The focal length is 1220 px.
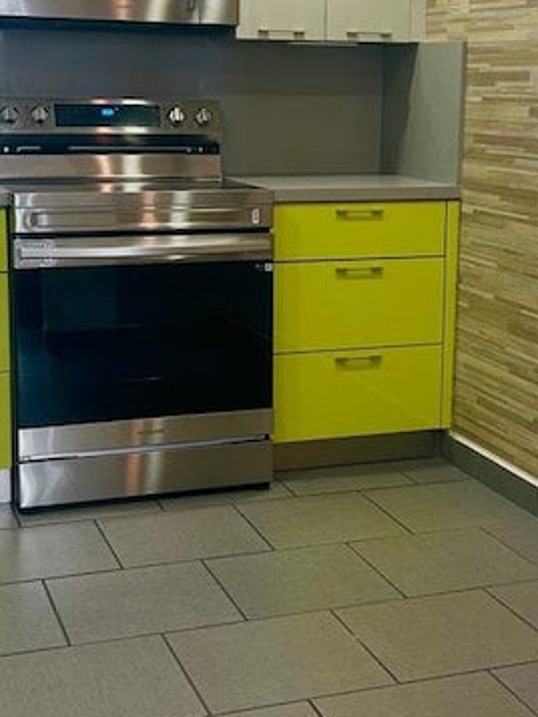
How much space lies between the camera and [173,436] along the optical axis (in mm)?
3743

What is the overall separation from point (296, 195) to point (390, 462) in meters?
0.99

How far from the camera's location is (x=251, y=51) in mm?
4306

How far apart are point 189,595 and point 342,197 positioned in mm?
1419

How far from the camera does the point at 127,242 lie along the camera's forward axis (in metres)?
3.59

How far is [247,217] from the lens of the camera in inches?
145

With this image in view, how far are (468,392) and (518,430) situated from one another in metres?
0.33

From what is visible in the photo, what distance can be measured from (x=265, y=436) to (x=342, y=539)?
526mm

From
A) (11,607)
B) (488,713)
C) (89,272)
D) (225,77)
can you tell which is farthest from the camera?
(225,77)

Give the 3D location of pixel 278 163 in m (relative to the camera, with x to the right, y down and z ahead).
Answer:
(0.03, -0.72, 4.45)

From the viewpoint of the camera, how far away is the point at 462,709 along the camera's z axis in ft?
8.32

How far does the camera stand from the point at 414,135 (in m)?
4.30

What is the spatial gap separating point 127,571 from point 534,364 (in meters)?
1.33

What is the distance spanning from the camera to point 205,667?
8.89ft

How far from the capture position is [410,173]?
4334 millimetres

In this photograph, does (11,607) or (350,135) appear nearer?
(11,607)

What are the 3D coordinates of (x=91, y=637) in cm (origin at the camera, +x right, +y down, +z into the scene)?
(-40, 63, 285)

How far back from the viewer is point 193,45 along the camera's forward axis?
4.23m

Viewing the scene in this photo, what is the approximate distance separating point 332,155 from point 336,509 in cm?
145

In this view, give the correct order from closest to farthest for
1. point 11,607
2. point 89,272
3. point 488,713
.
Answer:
point 488,713 < point 11,607 < point 89,272

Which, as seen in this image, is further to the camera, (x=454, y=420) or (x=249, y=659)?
(x=454, y=420)

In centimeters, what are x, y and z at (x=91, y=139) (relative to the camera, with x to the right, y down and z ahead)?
(-59, -73, 404)

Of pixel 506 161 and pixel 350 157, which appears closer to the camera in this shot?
pixel 506 161
